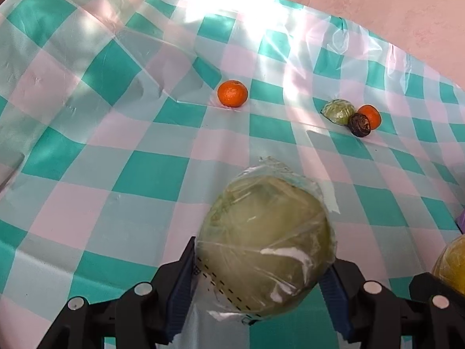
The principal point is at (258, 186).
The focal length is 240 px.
If the camera's axes are x right, y up, z backward, what are the coordinates of the lone small orange mandarin relative to the camera, in mm?
(-34, 114, -302)
